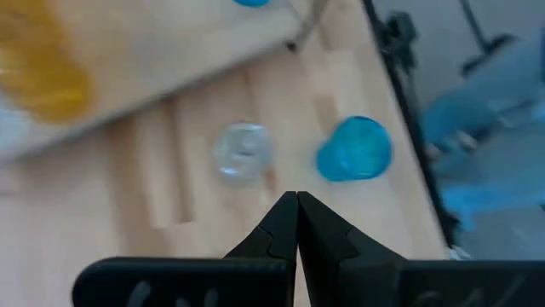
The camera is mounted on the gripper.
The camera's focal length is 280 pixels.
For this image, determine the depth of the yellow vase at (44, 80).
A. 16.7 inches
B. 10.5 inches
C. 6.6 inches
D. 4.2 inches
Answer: B
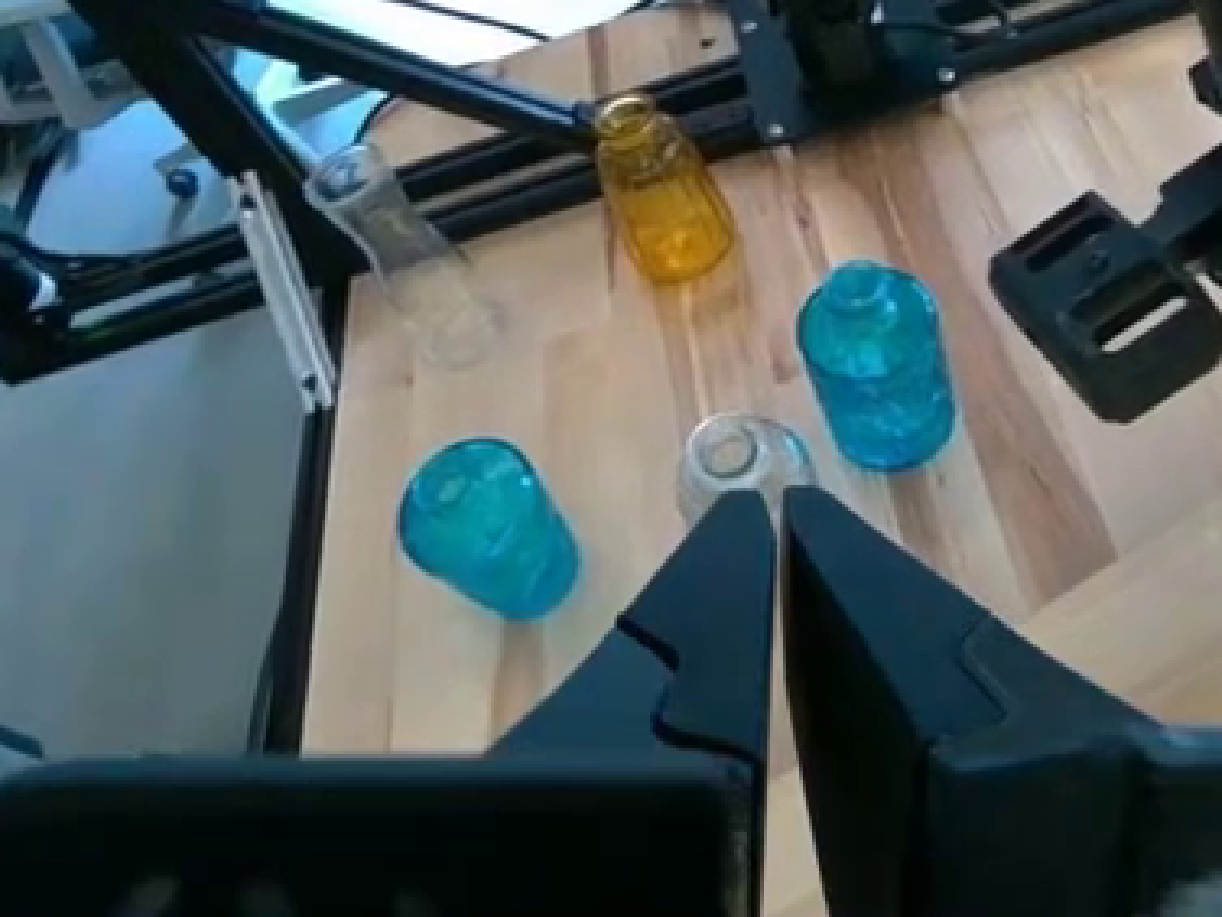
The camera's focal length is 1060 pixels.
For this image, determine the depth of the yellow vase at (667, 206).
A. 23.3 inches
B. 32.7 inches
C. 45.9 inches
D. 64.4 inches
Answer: A
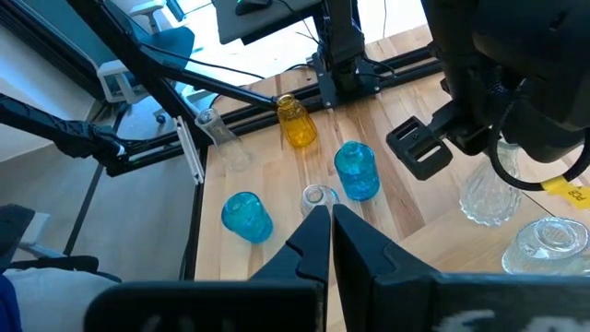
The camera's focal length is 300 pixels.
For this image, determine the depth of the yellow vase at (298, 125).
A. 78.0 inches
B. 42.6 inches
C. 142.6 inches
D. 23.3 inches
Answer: D
